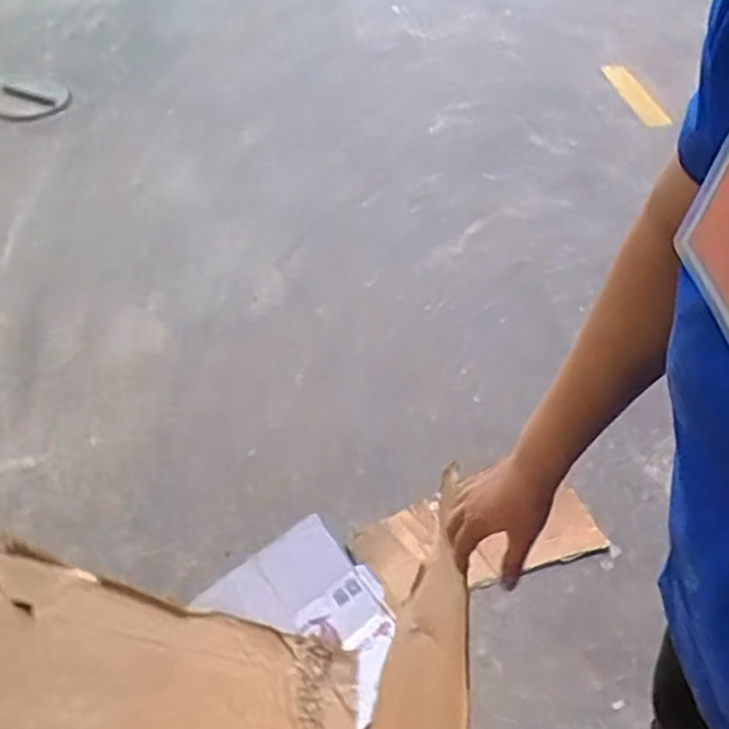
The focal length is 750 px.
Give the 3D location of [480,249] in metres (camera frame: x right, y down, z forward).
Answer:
(0.295, -0.286, 1.906)

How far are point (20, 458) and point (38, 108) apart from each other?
4.963 ft

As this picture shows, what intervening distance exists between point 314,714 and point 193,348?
898 mm

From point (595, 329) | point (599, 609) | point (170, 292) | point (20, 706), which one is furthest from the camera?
point (170, 292)

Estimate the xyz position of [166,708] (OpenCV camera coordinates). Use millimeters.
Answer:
(-268, 466, 1003)

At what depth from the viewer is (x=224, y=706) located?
105.9cm

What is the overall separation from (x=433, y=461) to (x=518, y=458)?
0.955m

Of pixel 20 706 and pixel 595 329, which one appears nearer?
pixel 595 329

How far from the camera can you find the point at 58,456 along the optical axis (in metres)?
1.545

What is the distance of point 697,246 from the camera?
29.9cm

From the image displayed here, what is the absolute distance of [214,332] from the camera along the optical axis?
5.826 feet

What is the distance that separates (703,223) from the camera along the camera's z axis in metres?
0.296

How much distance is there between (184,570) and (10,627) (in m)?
0.499

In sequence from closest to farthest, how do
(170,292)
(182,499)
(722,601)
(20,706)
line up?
(722,601)
(20,706)
(182,499)
(170,292)

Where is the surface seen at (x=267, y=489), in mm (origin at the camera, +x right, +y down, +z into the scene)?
(-188, 246, 1475)

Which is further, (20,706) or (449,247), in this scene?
(449,247)

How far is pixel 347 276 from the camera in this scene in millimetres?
1865

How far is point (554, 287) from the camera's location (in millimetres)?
1801

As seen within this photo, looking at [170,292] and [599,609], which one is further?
[170,292]

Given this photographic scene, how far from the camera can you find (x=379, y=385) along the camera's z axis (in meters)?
1.631

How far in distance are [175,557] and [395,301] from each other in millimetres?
761

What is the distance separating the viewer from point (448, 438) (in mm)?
1555

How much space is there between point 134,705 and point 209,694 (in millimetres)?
115
